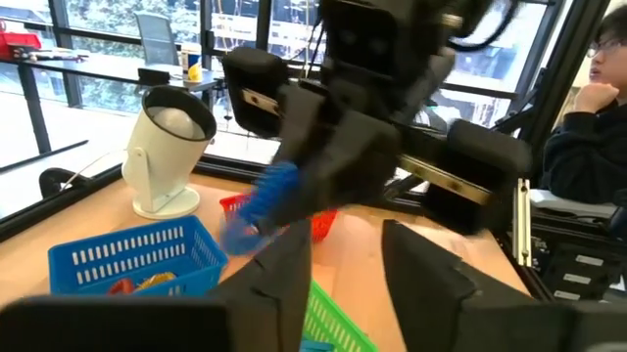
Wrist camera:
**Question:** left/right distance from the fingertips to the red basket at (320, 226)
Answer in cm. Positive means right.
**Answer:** -0.5

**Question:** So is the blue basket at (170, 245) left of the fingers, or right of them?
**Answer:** left

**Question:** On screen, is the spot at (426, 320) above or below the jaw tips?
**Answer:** below

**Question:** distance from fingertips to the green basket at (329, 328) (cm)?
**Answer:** 24.3

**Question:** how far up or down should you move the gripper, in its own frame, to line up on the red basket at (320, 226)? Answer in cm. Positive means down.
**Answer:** 18.0

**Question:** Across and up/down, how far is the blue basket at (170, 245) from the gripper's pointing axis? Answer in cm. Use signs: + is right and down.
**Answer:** (-20.2, 16.8)

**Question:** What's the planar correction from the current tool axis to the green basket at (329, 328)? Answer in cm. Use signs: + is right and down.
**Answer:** (0.2, 19.2)

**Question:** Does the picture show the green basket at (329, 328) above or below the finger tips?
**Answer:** below

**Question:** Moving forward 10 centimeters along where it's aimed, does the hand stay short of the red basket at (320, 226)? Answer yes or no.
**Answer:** yes

